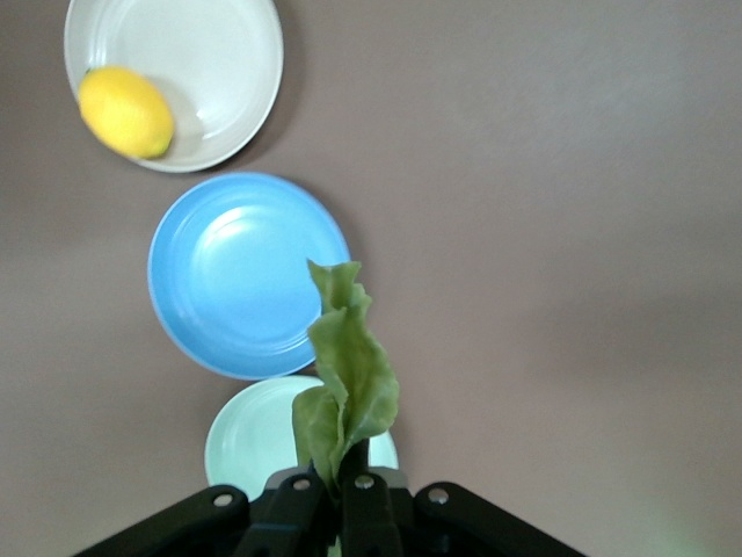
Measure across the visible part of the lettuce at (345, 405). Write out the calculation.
Actual size ≈ 6.3 cm
Edge pixels: (335, 494), (359, 283)
Size in pixels = √((359 - 335)² + (494 - 283)²) = 212 px
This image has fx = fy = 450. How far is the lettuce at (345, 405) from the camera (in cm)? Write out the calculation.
Depth = focal length · actual size / size in pixels = 450 · 6.3 / 212 = 13.4 cm
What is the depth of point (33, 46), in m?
0.426
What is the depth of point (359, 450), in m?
0.136
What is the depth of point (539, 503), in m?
0.472
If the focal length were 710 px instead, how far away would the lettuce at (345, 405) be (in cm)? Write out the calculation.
Depth = focal length · actual size / size in pixels = 710 · 6.3 / 212 = 21.1 cm
